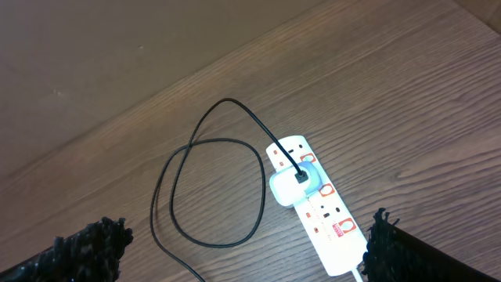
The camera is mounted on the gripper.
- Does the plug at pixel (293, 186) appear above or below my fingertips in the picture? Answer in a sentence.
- The plug at pixel (293, 186) appears above the fingertips in the picture.
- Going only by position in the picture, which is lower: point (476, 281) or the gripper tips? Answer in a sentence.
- In the picture, point (476, 281) appears lower than the gripper tips.
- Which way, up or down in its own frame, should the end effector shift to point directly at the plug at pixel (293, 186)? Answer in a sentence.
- To aim directly at the plug at pixel (293, 186), the end effector must shift, in its own frame, down.
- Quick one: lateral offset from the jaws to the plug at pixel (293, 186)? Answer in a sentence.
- The side-to-side move that centers the gripper on the plug at pixel (293, 186) is 6.0 cm right.
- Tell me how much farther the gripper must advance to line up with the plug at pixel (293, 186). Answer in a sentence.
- In the pointing direction, the distance still to close between the jaws and the plug at pixel (293, 186) is 22.0 cm.
